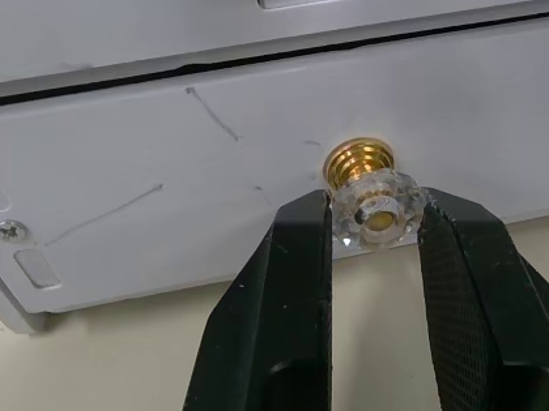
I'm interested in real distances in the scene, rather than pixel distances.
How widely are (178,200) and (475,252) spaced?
5.6cm

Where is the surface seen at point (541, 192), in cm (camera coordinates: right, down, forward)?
(6.0, -0.3, 11.1)

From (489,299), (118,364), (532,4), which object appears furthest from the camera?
(118,364)

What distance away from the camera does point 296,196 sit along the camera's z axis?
10.3 centimetres

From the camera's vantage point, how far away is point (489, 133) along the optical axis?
9.8 centimetres

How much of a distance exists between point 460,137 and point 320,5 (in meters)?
0.04

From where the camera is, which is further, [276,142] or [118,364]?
[118,364]

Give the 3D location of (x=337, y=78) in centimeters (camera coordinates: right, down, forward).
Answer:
(1.1, -2.2, 8.8)

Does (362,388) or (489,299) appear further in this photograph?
(362,388)

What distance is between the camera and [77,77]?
3.46 inches

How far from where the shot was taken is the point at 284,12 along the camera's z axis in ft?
0.25

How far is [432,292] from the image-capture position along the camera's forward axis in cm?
8.7

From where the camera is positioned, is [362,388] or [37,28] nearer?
[37,28]

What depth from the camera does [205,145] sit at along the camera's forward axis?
9.3cm

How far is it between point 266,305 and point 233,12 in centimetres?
4.3

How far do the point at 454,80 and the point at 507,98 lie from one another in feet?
0.04

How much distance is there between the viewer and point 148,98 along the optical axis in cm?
8.6

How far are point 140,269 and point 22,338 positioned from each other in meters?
0.04

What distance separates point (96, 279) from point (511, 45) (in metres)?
0.10

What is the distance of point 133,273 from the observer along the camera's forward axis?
11.4 centimetres

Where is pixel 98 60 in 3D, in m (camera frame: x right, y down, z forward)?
(-0.027, -0.023, 0.082)

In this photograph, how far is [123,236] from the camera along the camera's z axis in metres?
0.11

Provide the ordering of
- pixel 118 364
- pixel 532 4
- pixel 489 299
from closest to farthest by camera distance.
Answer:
pixel 489 299, pixel 532 4, pixel 118 364
